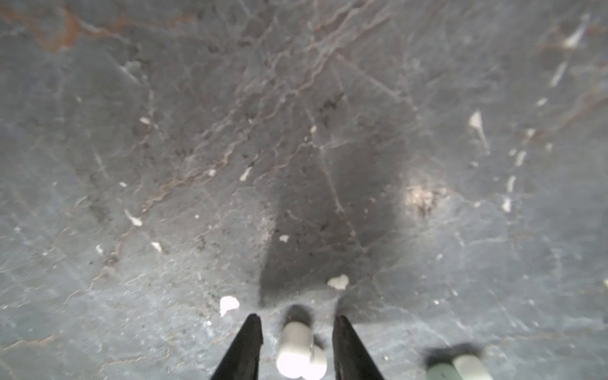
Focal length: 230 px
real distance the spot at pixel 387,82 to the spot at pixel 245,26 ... 39 millimeters
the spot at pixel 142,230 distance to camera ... 93 millimeters
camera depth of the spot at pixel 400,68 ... 60 millimeters
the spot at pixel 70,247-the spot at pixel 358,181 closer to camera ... the spot at pixel 358,181
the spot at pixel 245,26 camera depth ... 61 millimeters
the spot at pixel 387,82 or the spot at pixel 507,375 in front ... the spot at pixel 387,82
